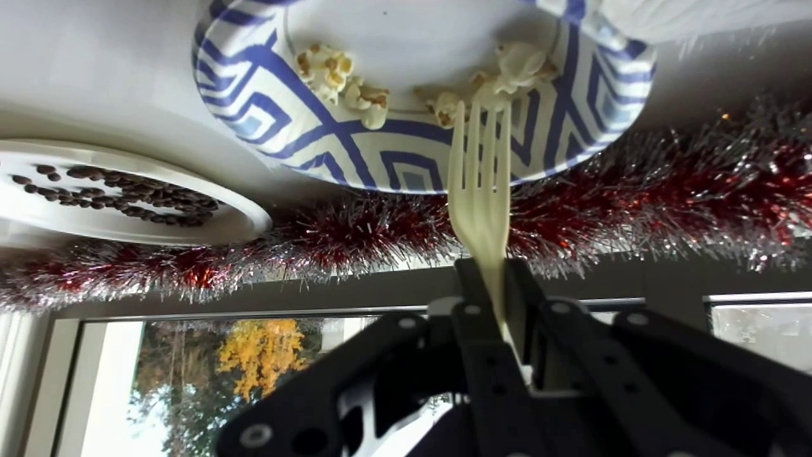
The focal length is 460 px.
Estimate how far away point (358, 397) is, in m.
0.097
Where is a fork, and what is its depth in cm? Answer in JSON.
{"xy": [478, 176], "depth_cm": 17.9}
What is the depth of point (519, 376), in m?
0.092
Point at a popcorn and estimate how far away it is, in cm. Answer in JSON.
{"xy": [325, 65], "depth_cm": 17.4}
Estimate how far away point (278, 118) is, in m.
0.174
